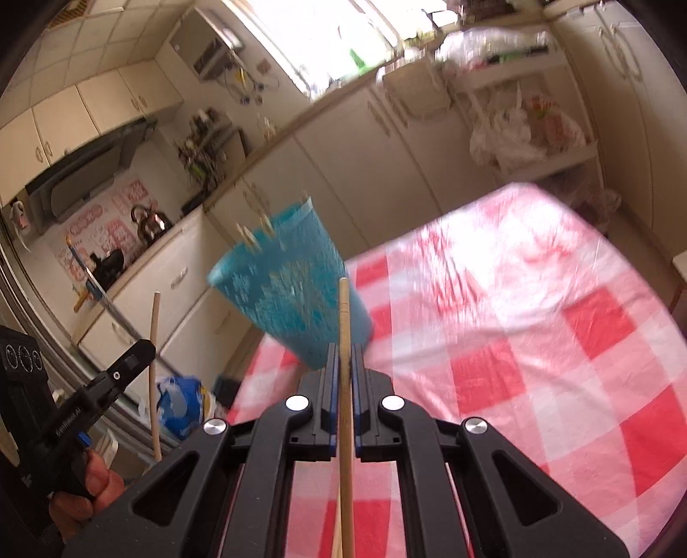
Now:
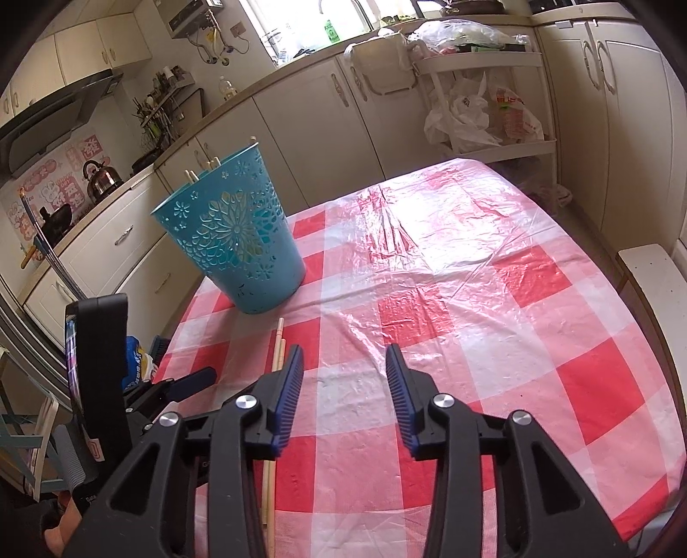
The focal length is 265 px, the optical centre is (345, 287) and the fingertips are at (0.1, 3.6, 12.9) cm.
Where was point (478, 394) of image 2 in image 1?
[546, 456]
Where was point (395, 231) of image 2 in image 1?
[461, 278]
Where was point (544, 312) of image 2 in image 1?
[611, 364]
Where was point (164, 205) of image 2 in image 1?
[222, 275]
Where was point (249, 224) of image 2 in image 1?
[313, 290]
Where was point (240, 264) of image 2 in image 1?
[307, 329]
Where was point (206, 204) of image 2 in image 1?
[266, 277]
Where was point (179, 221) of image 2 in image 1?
[240, 293]
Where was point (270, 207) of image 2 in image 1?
[333, 267]
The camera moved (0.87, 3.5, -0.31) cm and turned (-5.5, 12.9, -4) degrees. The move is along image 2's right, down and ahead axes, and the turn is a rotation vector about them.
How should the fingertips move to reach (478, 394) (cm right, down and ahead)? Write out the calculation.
In image 1: (546, 456)
Lens distortion: too large to triangulate
Depth by eye ≈ 13.8 cm
Right of the camera ≈ 8.2 cm
Down from the camera ≈ 6.5 cm
From the fingertips = (right, down, depth) − fingertips = (8.2, 6.5, 13.8) − (0.1, 3.6, 12.9) = (8.1, 2.9, 0.9) cm
Is that point where the fingertips would close? no
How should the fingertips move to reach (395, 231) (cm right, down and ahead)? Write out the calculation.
In image 1: (461, 278)
Lens distortion: too large to triangulate
Depth by eye ≈ 30.1 cm
Right of the camera ≈ 5.9 cm
Down from the camera ≈ -6.5 cm
From the fingertips = (right, down, depth) − fingertips = (5.9, -6.5, 30.1) − (0.1, 3.6, 12.9) = (5.8, -10.1, 17.2) cm
Is that point where the fingertips would close? no
